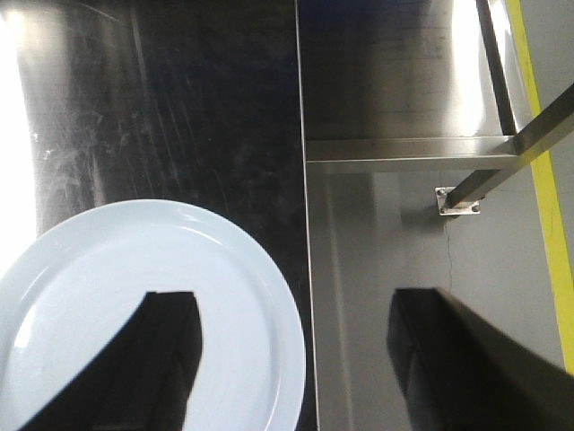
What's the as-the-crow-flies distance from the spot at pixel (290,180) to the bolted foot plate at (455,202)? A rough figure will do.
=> 33 inches
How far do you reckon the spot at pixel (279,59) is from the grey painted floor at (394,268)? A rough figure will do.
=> 34 inches
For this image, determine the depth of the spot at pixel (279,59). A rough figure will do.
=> 13 inches
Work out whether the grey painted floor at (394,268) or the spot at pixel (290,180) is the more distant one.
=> the grey painted floor at (394,268)
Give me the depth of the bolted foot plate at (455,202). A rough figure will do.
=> 41 inches
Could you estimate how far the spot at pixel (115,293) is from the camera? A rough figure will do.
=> 10 inches
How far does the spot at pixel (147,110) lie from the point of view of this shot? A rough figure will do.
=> 12 inches
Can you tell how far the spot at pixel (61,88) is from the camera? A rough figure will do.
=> 12 inches
